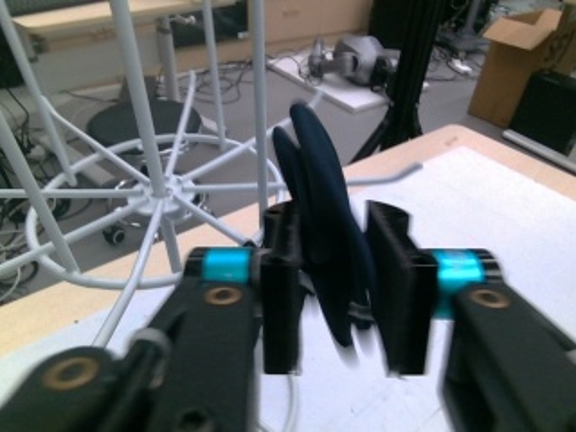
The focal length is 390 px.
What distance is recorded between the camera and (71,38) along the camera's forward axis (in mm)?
1578

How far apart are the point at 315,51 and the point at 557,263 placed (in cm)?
245.3

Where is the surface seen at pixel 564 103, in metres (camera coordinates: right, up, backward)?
(1.311, 0.534, -1.813)

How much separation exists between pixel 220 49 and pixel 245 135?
1046 mm

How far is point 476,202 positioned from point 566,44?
204.1 cm

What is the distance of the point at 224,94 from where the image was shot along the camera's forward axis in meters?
2.337

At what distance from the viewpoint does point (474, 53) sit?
317.0 centimetres

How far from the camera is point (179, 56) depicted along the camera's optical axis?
8.207ft

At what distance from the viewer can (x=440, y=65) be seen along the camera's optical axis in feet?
9.672

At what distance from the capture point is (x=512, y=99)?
2022 millimetres

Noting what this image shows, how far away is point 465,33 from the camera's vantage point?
10.565 feet

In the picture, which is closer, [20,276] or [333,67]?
[20,276]

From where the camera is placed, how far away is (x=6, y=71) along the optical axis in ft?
7.111

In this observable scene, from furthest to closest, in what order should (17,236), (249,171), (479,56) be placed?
(479,56)
(249,171)
(17,236)

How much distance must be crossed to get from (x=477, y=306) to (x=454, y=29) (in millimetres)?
3842

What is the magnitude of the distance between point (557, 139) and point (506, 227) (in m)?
1.799

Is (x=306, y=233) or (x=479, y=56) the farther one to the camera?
(x=479, y=56)

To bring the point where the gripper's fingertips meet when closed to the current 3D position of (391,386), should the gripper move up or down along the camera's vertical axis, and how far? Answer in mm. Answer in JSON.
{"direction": "down", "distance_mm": 131}

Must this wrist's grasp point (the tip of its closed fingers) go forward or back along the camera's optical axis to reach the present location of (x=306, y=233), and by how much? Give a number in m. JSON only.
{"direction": "back", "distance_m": 0.017}

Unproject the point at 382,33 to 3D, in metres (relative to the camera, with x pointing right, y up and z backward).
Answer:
(0.735, 1.420, -3.009)

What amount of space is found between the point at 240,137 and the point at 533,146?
4.872 feet

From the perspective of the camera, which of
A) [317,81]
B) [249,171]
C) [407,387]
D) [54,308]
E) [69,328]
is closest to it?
[407,387]

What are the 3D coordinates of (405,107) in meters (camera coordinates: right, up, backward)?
(0.441, 0.407, -1.450)

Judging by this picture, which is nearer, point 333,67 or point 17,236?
point 17,236

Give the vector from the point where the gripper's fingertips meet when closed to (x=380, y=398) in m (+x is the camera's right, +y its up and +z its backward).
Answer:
(0.062, -0.137, -0.193)

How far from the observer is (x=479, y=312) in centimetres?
6.6

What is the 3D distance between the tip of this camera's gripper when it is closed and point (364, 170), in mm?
501
